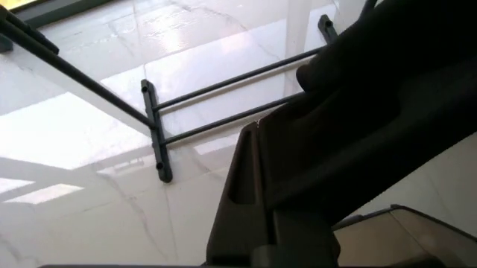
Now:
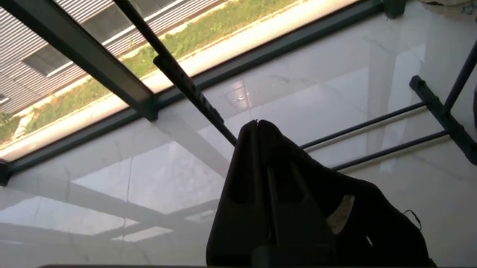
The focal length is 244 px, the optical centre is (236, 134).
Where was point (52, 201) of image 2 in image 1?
out of view
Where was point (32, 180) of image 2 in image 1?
out of view
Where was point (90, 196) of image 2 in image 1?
out of view
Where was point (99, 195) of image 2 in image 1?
out of view
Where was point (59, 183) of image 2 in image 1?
out of view
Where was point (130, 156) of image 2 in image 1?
out of view
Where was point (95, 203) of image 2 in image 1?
out of view
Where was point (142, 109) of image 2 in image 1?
out of view
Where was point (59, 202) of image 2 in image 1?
out of view
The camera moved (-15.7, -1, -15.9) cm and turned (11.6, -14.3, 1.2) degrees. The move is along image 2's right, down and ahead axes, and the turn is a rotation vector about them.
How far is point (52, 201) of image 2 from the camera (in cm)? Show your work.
Same point in image 1: out of view, so can't triangulate
Depth ≈ 112.7 cm
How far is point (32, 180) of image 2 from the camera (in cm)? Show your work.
Same point in image 1: out of view, so can't triangulate
Depth ≈ 126.6 cm
